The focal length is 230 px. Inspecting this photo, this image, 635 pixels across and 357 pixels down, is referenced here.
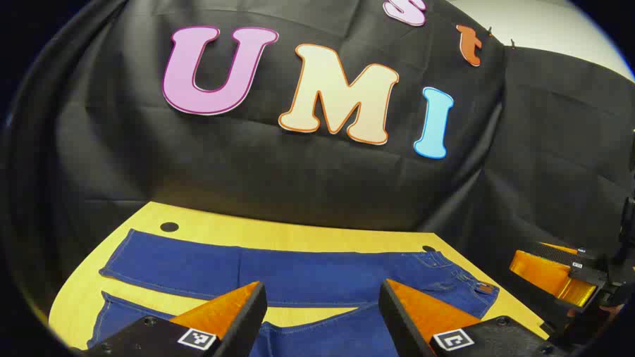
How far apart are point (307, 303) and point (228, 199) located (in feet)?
1.264

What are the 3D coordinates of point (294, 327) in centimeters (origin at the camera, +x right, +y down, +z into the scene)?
(-4.0, 27.3, 28.9)

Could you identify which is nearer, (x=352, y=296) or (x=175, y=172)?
(x=352, y=296)

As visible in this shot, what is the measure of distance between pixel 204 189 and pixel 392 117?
0.583m

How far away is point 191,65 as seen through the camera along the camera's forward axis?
452 millimetres

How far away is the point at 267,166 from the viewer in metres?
0.578

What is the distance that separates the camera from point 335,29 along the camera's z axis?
499 millimetres

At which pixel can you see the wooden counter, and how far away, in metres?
(362, 239), 0.640 metres

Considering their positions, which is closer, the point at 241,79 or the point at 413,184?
the point at 241,79

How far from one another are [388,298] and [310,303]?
301 millimetres

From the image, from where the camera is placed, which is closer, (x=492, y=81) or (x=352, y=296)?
(x=352, y=296)

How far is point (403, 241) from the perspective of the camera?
0.667 metres

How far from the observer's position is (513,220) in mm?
579

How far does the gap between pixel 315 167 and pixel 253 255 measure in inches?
11.91

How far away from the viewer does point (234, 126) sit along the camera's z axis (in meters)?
0.530

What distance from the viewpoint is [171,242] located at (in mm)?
427

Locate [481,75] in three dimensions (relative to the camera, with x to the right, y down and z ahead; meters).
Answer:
(0.635, -0.477, 0.627)

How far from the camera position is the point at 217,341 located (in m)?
0.062
